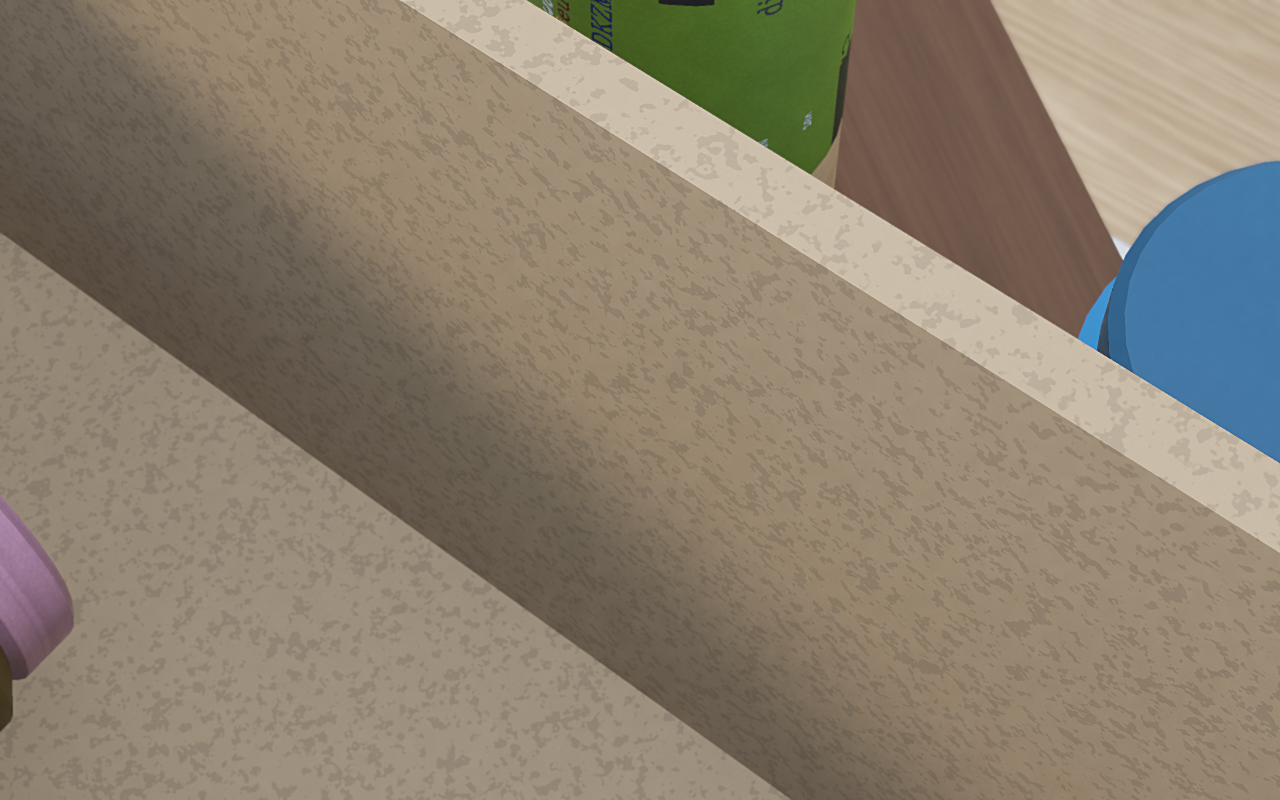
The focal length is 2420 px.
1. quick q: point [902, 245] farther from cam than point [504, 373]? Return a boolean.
false
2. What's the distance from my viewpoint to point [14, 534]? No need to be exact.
389 mm
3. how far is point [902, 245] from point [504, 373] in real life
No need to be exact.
102 mm
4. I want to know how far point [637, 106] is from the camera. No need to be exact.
303 mm
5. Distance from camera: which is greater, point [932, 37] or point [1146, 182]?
point [1146, 182]
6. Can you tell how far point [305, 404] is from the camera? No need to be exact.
450 mm
